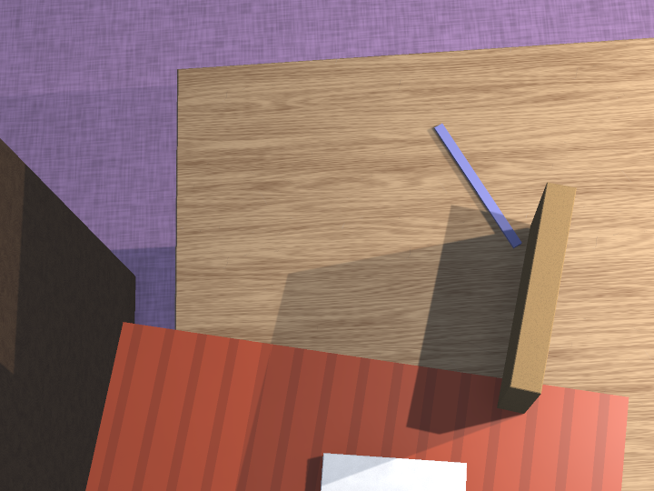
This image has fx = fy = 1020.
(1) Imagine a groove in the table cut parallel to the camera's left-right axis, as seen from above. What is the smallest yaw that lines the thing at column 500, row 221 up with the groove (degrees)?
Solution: 60
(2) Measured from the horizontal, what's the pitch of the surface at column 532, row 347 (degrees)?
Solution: 0
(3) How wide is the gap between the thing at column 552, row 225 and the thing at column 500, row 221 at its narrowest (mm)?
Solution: 6
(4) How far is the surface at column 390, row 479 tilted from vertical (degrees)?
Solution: 90
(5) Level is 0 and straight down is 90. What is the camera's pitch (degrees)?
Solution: 73
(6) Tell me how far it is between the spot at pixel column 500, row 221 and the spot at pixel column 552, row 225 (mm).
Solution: 148
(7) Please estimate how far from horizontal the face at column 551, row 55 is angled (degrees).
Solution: 0
